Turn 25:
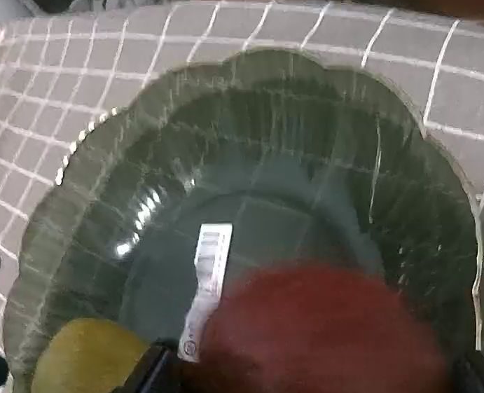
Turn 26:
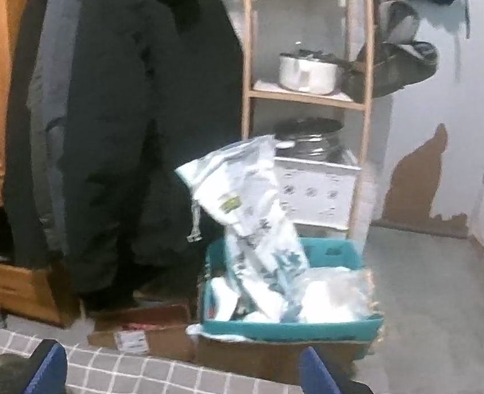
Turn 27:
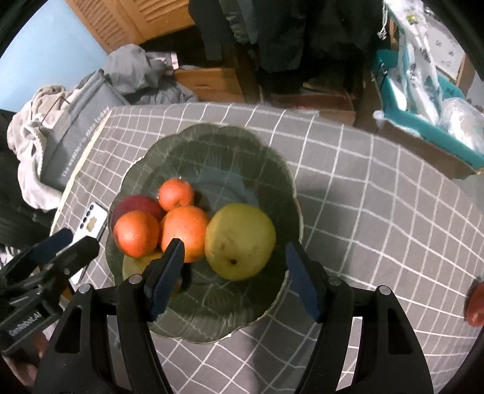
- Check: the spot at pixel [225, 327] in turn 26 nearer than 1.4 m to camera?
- yes
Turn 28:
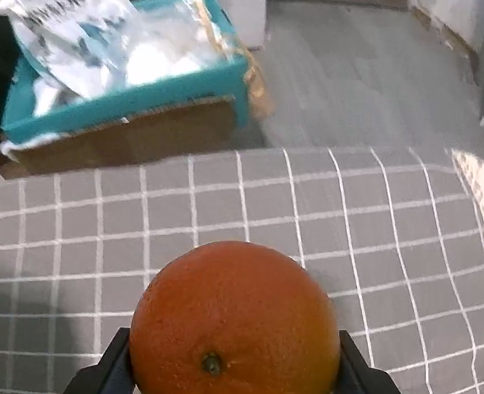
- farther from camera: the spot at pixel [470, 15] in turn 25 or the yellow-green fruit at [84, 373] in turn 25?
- the spot at pixel [470, 15] in turn 25
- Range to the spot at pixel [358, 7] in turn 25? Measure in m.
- 0.24 m
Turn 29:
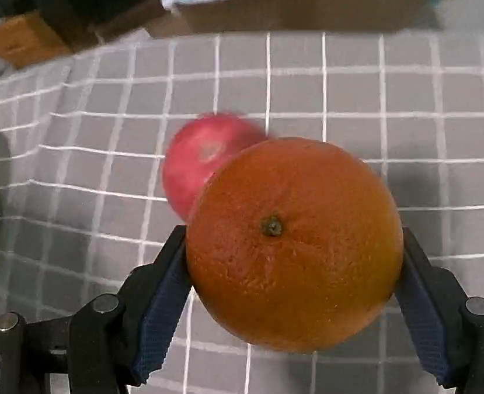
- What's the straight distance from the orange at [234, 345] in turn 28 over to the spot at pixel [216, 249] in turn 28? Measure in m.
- 0.03 m
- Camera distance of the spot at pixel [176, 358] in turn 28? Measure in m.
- 0.08 m
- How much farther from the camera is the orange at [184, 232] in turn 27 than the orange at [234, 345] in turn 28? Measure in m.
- 0.09 m
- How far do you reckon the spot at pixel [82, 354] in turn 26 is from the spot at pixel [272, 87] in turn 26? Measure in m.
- 0.72 m
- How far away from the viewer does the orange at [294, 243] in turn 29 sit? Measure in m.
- 0.09 m
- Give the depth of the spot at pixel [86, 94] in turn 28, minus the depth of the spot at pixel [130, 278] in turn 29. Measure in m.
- 0.36 m
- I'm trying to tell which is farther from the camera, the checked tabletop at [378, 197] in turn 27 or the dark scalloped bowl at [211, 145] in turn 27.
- the dark scalloped bowl
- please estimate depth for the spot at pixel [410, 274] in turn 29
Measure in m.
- 0.09 m
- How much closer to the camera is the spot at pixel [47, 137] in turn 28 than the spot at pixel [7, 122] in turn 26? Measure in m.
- 0.20 m
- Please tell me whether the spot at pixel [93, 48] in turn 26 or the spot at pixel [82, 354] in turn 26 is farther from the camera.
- the spot at pixel [93, 48] in turn 26
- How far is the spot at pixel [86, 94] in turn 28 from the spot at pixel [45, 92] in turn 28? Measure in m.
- 0.10 m
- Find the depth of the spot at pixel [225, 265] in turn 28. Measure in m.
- 0.10 m
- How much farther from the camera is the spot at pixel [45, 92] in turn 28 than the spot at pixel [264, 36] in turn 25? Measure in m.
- 0.22 m
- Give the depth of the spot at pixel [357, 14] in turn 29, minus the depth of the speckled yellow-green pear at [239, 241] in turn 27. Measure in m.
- 0.27 m
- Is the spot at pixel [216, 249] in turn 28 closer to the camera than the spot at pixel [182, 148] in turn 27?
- yes
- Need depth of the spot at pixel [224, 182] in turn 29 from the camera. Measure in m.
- 0.10 m
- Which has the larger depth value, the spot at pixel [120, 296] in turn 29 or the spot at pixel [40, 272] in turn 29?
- the spot at pixel [40, 272] in turn 29
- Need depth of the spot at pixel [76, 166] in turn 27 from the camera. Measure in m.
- 0.35 m
